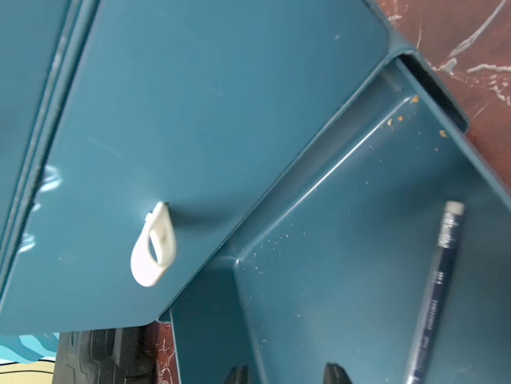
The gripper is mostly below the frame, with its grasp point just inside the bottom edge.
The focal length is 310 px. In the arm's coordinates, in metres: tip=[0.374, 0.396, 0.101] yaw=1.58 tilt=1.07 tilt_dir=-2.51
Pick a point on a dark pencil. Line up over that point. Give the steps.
Dark pencil: at (429, 310)
Where the gripper would land: (407, 361)
Gap right in the image ~ 0.013 m
Gap up in the image ~ 0.021 m
Image right, in the arm's axes = (cos(yaw), sin(yaw)) = (cos(1.58), sin(1.58)) = (-0.009, 1.000)
Image up, in the arm's axes = (-sin(yaw), cos(yaw)) = (-1.000, -0.009)
Move = gap right * image right + gap up * image up = 0.013 * (-0.009, 1.000) + 0.021 * (-1.000, -0.009) = (-0.021, 0.013) m
New position = tip + move = (0.374, 0.396) + (-0.021, 0.013) = (0.353, 0.409) m
Length of the move = sqrt((-0.021)**2 + 0.013**2) = 0.025 m
Lined up already (within 0.02 m)? 0.025 >= 0.02, so no
